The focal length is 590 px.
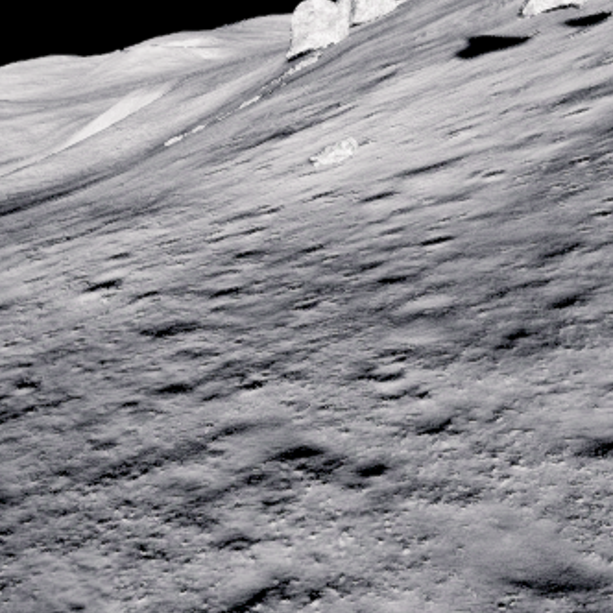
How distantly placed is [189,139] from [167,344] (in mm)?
31785

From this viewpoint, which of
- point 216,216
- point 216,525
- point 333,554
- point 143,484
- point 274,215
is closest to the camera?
point 333,554

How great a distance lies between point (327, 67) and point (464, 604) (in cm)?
4641

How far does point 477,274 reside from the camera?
13936mm

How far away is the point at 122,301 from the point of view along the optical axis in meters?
18.1

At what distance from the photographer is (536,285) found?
12.9m

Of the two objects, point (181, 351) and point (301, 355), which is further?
point (181, 351)

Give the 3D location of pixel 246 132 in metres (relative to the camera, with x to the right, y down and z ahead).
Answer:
(-3.88, -10.59, 36.47)

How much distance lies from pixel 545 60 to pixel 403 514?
974 inches

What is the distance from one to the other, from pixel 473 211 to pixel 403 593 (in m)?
12.0

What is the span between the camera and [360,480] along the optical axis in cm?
884

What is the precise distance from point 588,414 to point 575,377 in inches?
36.4

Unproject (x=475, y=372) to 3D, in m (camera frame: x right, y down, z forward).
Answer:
(2.81, 1.15, 10.69)

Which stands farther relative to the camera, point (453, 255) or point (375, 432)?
point (453, 255)

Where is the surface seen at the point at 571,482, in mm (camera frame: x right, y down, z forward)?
(3326, 2290, 8130)

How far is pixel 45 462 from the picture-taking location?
10815 mm

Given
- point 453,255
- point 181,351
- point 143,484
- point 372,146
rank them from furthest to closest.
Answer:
point 372,146, point 453,255, point 181,351, point 143,484

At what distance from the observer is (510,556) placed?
23.8ft

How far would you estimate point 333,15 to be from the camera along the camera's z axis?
230 ft

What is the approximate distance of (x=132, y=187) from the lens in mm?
34719

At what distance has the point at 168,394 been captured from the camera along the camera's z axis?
12265 mm

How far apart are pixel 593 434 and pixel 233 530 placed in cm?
519

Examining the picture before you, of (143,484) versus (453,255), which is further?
(453,255)
